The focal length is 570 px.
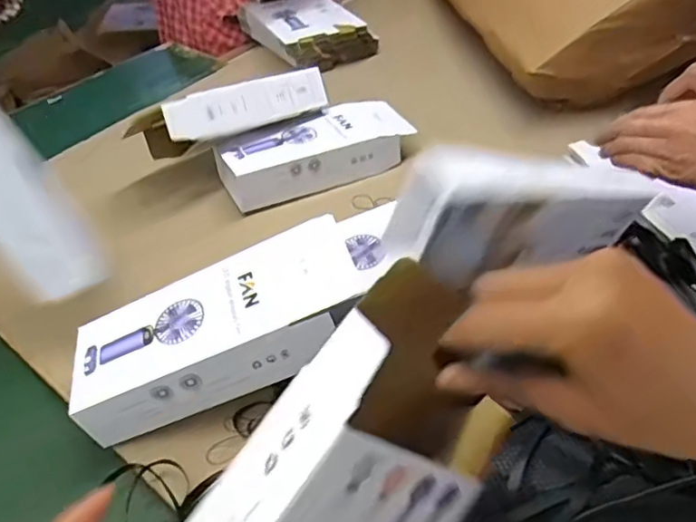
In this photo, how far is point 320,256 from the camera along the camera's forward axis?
1.563 ft

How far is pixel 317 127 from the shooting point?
0.759 metres

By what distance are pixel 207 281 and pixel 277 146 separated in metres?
0.282

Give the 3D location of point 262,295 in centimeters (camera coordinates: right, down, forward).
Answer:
(-7.1, 2.9, 46.9)

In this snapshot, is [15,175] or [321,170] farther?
[321,170]

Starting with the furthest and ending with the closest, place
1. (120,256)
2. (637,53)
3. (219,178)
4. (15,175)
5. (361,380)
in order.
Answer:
(637,53) > (219,178) > (120,256) > (15,175) > (361,380)

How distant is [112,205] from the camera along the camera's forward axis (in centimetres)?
64.7

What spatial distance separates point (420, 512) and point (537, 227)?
274mm

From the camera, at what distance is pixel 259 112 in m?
0.716

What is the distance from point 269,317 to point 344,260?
0.250ft

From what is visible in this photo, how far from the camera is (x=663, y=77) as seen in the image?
35.60 inches

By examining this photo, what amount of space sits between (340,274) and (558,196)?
0.178m

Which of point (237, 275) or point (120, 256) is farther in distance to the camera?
point (120, 256)

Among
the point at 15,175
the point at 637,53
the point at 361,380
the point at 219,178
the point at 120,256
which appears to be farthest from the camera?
the point at 637,53

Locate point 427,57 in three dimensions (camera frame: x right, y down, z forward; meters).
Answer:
(0.144, -0.375, 1.071)

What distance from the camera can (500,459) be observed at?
0.391 m

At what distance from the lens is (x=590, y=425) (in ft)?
0.739

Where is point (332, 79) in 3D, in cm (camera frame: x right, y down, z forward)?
(-3.2, -35.9, 113.6)

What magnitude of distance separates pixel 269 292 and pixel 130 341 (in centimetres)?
12.8

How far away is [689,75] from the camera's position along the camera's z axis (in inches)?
28.59

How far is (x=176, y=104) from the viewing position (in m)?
0.651

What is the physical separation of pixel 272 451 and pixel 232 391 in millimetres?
240

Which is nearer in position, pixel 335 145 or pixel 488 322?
pixel 488 322
